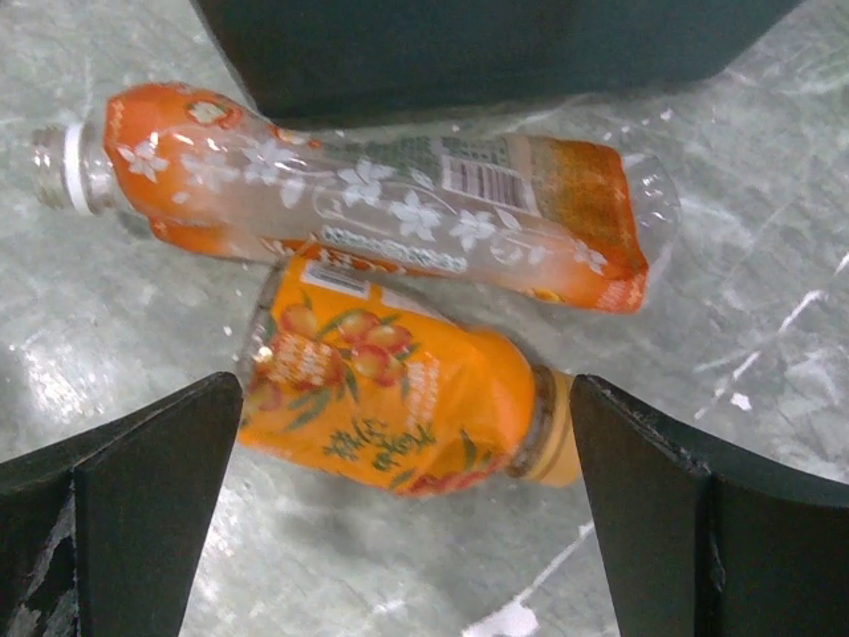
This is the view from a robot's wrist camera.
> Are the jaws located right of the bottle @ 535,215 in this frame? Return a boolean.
False
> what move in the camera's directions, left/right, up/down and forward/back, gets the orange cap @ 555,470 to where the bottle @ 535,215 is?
0.3 inches to the left; 3.2 inches up; 0.2 inches back
